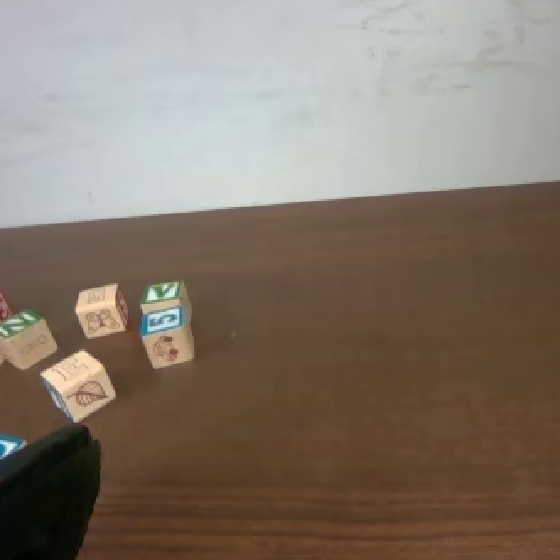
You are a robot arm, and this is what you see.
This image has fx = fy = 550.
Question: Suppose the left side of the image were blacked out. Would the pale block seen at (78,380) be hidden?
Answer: yes

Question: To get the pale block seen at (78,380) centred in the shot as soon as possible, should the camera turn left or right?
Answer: left

